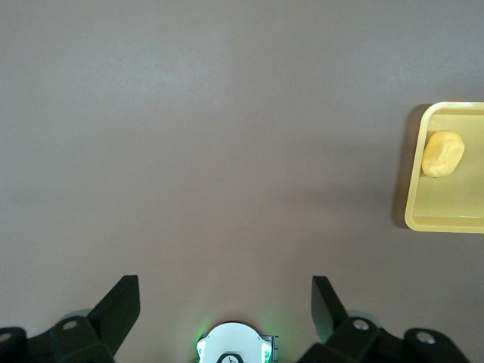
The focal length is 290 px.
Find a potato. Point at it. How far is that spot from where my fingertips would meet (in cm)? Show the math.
Where the fingertips would meet: pixel (225, 295), depth ≈ 16.4 cm
Potato: pixel (444, 149), depth ≈ 52.9 cm
Ahead = object depth - fingertip depth = 52.9 - 16.4 = 36.5 cm
Right of the fingertips ≈ 37.4 cm
Down from the fingertips ≈ -12.7 cm
Straight-line distance = √(ahead² + right² + down²) = √(36.5² + 37.4² + (-12.7)²) = 53.8 cm
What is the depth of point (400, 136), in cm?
56.0
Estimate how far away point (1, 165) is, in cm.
62.9
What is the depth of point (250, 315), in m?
0.686
